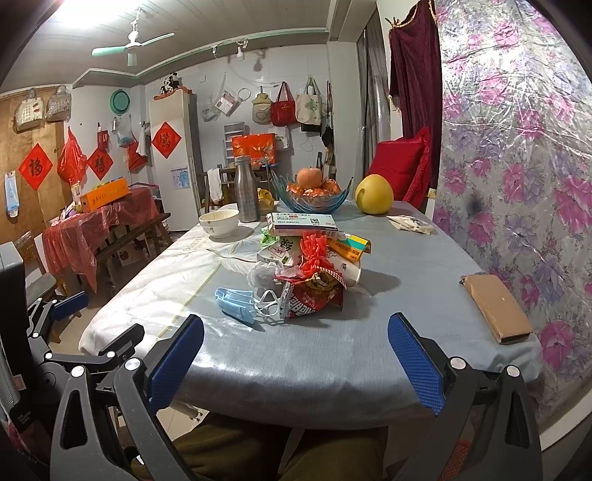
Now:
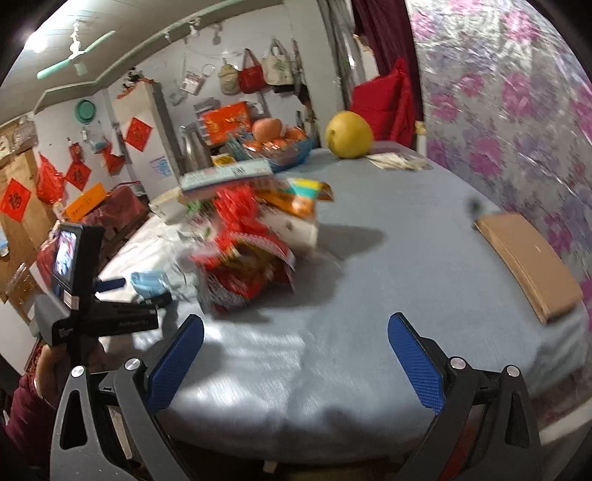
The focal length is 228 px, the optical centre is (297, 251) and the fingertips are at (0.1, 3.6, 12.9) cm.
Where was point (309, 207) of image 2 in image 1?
[358, 255]
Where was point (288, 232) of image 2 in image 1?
[343, 271]
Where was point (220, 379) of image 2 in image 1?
[298, 359]
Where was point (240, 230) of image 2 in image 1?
[319, 264]
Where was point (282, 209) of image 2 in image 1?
[339, 254]
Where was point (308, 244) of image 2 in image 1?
[354, 280]
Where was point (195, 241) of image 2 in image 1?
[276, 265]
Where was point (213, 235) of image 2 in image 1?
[291, 263]
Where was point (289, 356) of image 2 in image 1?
[345, 348]
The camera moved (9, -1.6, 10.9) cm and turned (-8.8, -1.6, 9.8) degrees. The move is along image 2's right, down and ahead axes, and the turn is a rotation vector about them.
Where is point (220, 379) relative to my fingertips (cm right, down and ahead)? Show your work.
Match in image 1: (298, 359)
Lens distortion: too large to triangulate
Depth ≈ 16.0 cm
Right of the camera ≈ -6.4 cm
Down from the camera ≈ 10.6 cm
Offset = (right, down, depth) - fingertips = (-6.4, 10.6, 16.0) - (0.1, 3.6, 12.9) = (-6.5, 7.0, 3.1) cm
Between the fingers? no
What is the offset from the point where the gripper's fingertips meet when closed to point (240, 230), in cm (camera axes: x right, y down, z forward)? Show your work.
Match in image 1: (319, 264)
Lens distortion: small
Without the rotation = (319, 264) rotated by (8.8, 1.6, -9.8) degrees = (324, 225)
Shift in x = 324 - 240 = 84 px
Pixels from centre = 324 - 297 = 27 px
Depth = (focal length · move right - pixels from centre · move ahead) / shift = (228 · 9 - 27 · 10.9) / 84 = (2052 - 294.3) / 84 = 1757.7 / 84 = 20.9 cm
Right of the camera ≈ -5.4 cm
Down from the camera ≈ -2.0 cm
Offset = (right, down, depth) - fingertips = (-5.4, -2.0, 20.9) - (0.1, 3.6, 12.9) = (-5.5, -5.6, 8.0) cm
Between the fingers? no
